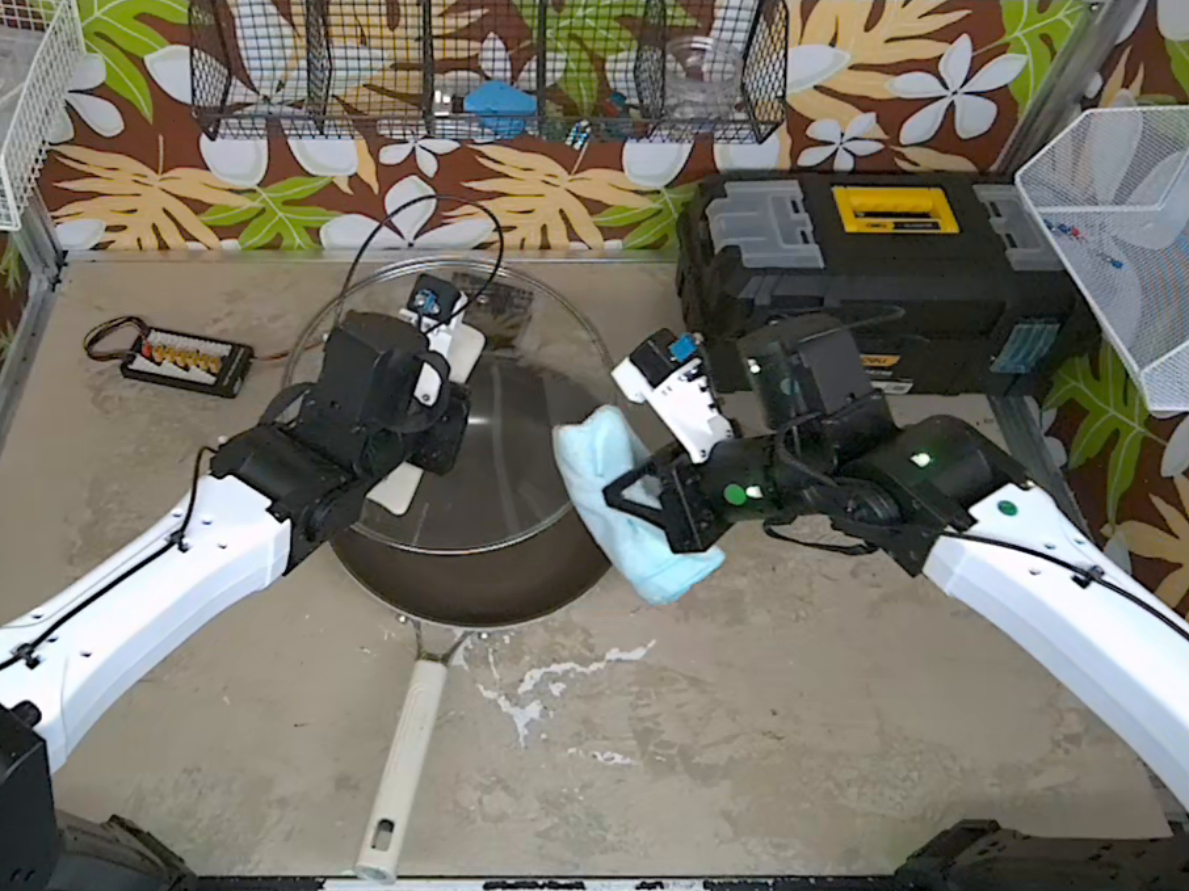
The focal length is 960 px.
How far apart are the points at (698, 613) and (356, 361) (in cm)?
50.7
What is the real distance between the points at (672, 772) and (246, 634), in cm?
41.0
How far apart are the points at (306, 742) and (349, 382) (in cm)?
42.8
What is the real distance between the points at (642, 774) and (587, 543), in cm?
23.1
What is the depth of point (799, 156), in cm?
115.9
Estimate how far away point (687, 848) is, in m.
0.81
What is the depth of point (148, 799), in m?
0.83
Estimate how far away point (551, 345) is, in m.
1.13
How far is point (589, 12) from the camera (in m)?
0.97
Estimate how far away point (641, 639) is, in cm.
91.7
